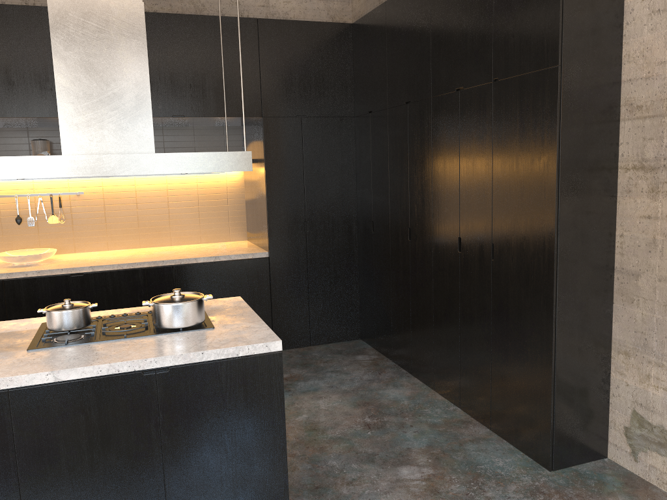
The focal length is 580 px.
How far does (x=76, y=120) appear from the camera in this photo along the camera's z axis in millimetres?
2444

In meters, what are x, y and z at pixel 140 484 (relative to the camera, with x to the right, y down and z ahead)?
(-0.81, 0.99, 2.43)

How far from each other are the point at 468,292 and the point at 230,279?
7.59 feet

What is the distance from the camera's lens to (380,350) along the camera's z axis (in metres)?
5.32

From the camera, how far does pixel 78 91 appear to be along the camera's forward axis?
7.98 ft

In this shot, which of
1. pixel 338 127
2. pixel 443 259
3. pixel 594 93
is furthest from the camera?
pixel 338 127

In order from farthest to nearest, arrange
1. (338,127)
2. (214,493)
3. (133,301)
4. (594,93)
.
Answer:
(338,127), (133,301), (594,93), (214,493)

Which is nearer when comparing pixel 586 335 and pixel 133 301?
pixel 586 335

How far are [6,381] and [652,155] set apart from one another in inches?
121

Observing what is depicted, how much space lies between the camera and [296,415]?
4.03 m

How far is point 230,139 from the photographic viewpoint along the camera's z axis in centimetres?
609

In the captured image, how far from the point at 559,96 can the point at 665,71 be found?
49cm

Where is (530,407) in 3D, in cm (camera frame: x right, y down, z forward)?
(113, 90, 331)

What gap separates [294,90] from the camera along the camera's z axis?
523 cm

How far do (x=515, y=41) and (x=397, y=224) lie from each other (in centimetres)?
190

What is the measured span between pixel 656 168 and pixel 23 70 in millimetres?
4443

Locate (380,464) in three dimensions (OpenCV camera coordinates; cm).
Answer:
(27, 124, 333)

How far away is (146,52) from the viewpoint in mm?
2504

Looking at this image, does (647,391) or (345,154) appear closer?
(647,391)

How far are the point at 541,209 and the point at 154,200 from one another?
4.08 m

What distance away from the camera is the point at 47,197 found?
557 cm

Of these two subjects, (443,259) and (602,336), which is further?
(443,259)

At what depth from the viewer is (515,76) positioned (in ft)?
10.5
